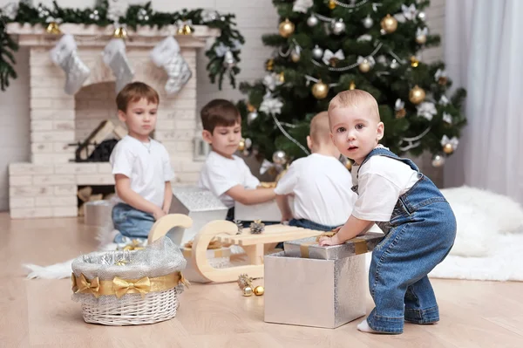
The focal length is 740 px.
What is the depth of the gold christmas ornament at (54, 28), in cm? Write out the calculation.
Edge pixels: (45, 30), (60, 30)
Real size ≈ 10.5 cm
Apparent size = 60 - 45 = 15 px
Distance from the camera = focal length · real size / apparent size = 740 · 10.5 / 15 = 518.0 cm
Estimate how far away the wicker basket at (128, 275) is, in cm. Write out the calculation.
Edge pixels: (72, 281), (186, 281)
Real size ≈ 33.5 cm
Apparent size = 186 - 72 = 114 px
Distance from the camera = focal length · real size / apparent size = 740 · 33.5 / 114 = 217.5 cm
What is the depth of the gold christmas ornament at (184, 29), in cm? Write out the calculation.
Edge pixels: (176, 30), (193, 30)
Real size ≈ 12.5 cm
Apparent size = 193 - 176 = 17 px
Distance from the camera = focal length · real size / apparent size = 740 · 12.5 / 17 = 544.1 cm
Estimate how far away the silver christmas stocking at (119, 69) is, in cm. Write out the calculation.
Edge pixels: (110, 40), (124, 87)
Real size ≈ 35.2 cm
Apparent size = √((124 - 110)² + (87 - 40)²) = 49 px
Distance from the camera = focal length · real size / apparent size = 740 · 35.2 / 49 = 531.6 cm
